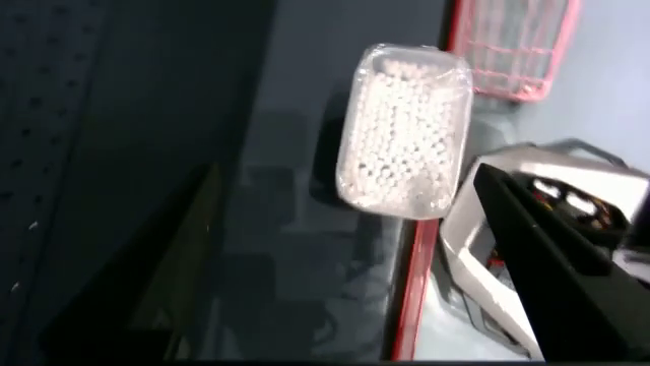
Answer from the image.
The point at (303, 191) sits 26 centimetres from the camera.
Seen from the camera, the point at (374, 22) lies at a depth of 25 centimetres.
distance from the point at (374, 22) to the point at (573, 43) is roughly 113 centimetres
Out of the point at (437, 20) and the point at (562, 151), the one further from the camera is the point at (562, 151).
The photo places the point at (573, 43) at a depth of 104 centimetres.
